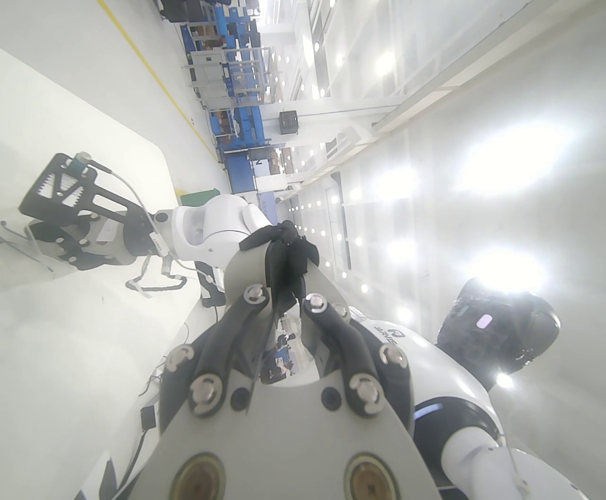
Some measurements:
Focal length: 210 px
**How far does point (x=507, y=253) lie from the point of view of this shot in feet?**
7.3

**Please tell me whether point (x=376, y=217) or point (x=81, y=32) is farther from the camera.**
point (x=376, y=217)

**Distance, point (x=523, y=87) to point (x=353, y=15) in feet?**
12.1

**What's the depth of point (x=353, y=15) in this frame in feet?**
13.2

